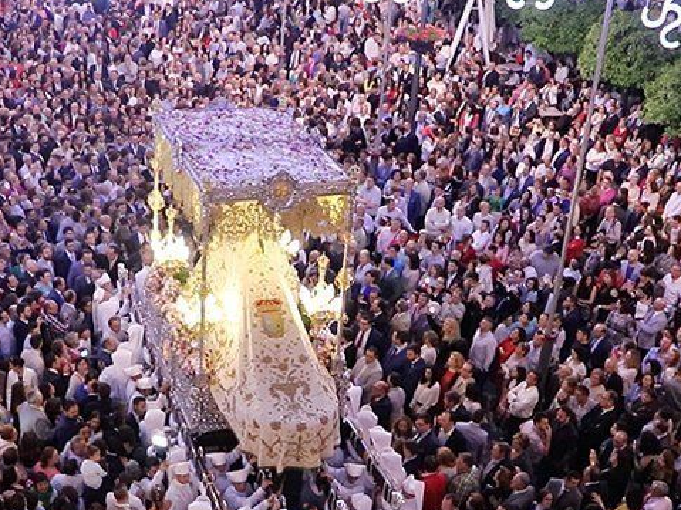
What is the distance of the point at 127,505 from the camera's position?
7.83 metres

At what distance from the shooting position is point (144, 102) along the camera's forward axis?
18.0 metres

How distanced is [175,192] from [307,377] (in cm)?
298

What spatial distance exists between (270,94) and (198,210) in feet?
28.7

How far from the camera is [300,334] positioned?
9.52 meters

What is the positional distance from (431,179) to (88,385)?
22.9 ft

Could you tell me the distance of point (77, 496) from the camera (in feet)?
26.5

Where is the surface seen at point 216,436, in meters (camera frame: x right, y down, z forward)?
(-1.08, 1.59, 9.45)

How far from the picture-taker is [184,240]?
1143 cm

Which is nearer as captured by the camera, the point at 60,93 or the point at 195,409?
the point at 195,409

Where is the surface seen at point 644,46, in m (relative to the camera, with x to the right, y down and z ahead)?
(4.56, -3.13, 16.73)

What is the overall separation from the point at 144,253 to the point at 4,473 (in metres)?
4.79

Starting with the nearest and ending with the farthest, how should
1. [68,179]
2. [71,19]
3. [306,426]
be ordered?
1. [306,426]
2. [68,179]
3. [71,19]

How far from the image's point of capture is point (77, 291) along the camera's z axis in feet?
38.4

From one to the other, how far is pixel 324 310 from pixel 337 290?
0.32 metres

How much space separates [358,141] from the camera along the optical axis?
1735cm

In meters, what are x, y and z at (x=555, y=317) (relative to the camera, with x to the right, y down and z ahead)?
(2.22, 0.65, 11.39)

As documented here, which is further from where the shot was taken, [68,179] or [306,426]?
[68,179]

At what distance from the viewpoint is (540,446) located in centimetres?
934

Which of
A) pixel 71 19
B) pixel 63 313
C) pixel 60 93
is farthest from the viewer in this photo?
pixel 71 19

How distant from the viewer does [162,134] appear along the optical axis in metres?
11.0

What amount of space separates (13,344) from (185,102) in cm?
801

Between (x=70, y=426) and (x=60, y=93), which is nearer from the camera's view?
(x=70, y=426)
